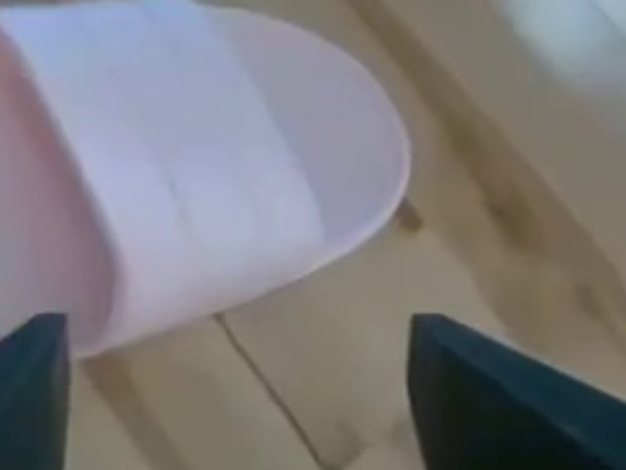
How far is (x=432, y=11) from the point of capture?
33.8 centimetres

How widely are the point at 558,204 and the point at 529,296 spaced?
0.136 ft

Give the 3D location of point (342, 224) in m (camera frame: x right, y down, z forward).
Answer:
(0.008, -0.003, 0.252)

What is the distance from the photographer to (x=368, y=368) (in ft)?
0.918

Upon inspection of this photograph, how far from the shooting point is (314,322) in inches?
10.87

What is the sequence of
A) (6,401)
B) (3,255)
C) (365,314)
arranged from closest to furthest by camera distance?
(6,401), (3,255), (365,314)

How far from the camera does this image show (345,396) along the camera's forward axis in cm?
27.3

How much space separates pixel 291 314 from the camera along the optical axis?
0.896ft

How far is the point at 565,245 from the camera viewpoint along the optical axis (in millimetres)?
331

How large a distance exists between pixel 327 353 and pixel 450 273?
5.8 centimetres

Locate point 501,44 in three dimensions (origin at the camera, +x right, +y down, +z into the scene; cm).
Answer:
(7.4, -7.6, 34.8)

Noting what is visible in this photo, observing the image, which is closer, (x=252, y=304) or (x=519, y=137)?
(x=252, y=304)

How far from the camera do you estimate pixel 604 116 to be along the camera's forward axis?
36.0 cm

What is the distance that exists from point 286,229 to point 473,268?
0.103 meters

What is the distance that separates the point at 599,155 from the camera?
352 millimetres

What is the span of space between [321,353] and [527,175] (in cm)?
11.5

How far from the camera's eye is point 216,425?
0.827 feet

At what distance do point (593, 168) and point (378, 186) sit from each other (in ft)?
0.399

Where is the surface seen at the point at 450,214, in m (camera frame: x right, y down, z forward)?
(0.048, -0.008, 0.312)

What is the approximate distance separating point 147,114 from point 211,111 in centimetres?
1.9

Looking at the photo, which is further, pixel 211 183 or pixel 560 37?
pixel 560 37

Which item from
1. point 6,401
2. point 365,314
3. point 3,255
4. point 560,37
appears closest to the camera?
point 6,401
